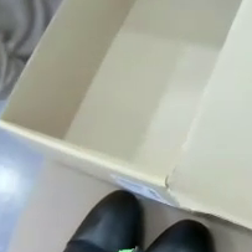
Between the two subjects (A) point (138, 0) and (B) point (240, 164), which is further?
(A) point (138, 0)

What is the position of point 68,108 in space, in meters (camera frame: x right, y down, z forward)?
(-0.073, -0.021, 0.564)

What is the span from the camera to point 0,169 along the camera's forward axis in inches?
70.51

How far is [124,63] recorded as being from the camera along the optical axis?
0.58m

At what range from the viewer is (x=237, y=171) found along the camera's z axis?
1.204 ft

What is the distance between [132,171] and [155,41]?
251 mm

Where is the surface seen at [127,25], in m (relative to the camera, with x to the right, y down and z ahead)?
(-0.001, -0.137, 0.610)

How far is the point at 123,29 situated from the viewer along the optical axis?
60.9cm

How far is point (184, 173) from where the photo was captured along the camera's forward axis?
36.4cm

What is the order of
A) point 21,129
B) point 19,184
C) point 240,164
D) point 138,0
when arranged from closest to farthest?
point 240,164
point 21,129
point 138,0
point 19,184

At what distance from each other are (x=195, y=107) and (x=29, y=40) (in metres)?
0.31

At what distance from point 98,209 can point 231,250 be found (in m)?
0.15

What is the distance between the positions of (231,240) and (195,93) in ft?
0.58

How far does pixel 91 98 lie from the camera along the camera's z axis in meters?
0.58

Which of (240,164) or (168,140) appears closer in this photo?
(240,164)

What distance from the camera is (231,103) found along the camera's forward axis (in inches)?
14.89

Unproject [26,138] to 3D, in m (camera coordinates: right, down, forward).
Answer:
(-0.103, 0.013, 0.459)

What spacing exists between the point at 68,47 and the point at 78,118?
0.09 metres

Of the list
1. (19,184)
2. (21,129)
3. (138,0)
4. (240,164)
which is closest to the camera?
(240,164)

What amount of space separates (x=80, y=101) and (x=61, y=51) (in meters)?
0.08

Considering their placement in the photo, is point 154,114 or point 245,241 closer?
point 245,241

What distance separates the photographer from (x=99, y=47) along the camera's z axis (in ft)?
1.92

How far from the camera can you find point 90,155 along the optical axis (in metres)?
0.40
